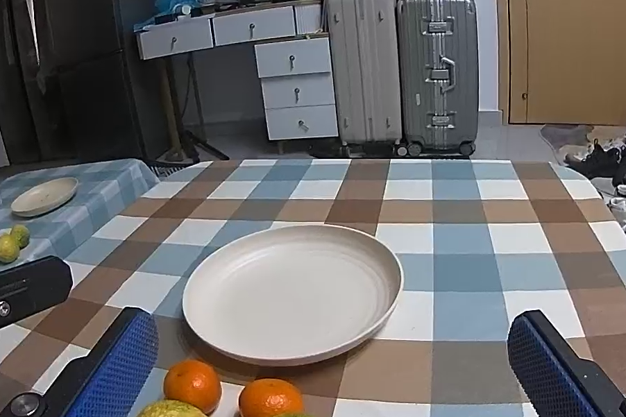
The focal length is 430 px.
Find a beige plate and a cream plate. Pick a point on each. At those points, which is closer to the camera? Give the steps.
Beige plate: pixel (53, 194), depth ≈ 94.2 cm
Cream plate: pixel (295, 294), depth ≈ 39.8 cm
Compare the depths: 39.8 < 94.2
Closer to the camera: cream plate
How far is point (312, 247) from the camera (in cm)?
46.2
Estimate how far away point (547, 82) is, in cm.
251.0
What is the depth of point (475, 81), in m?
2.014
